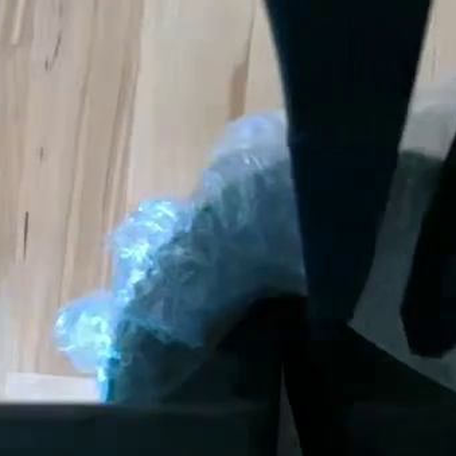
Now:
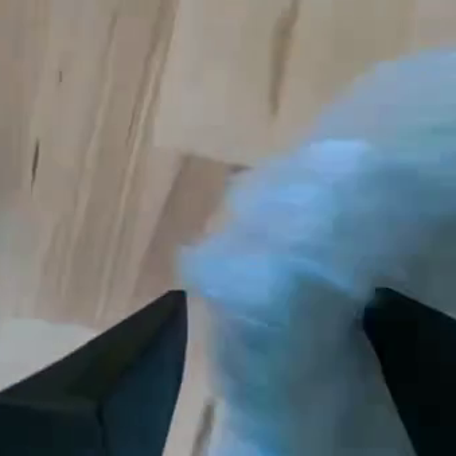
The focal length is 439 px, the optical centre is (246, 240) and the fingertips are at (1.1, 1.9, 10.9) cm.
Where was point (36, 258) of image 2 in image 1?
[32, 317]
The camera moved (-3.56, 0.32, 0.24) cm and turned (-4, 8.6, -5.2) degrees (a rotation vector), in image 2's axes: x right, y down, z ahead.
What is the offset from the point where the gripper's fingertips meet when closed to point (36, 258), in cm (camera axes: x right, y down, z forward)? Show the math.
Same point in image 1: (32, 317)
Lens distortion: small
Corrected for the turn = (32, 317) rotated by (4, -8.6, 5.2) degrees = (-60, 267)
Shift in x = -60 - 36 = -96 px
Pixels from centre = -60 - 246 = -306 px
Depth = (focal length × move right - pixels from centre × move ahead) / shift = (439 × (-3.56) - (-306) × 0.24) / (-96) = (-1562.84 - (-73.44)) / (-96) = -1489.4 / (-96) = 15.5 cm
Right of the camera = (x - centre x) × depth / focal length = (36 - 246) × 15.5 / 439 = -7.4 cm
Down from the camera = (y - centre y) × depth / focal length = (258 - 240) × 15.5 / 439 = 0.6 cm
From the fingertips = (right, down, depth) - fingertips = (-7.4, 0.6, 15.5) - (1.1, 1.9, 10.9) = (-8.5, -1.3, 4.6) cm
Would the fingertips close on that exact spot? no
